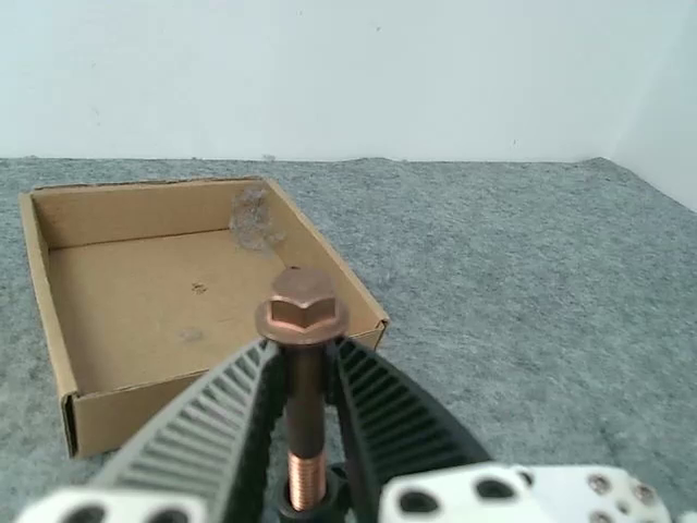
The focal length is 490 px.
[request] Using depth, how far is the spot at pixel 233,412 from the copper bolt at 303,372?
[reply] 27 mm
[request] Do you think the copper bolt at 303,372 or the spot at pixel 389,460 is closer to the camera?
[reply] the spot at pixel 389,460
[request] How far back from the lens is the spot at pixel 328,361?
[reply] 125 mm
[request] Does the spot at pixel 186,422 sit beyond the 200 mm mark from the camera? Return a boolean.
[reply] false
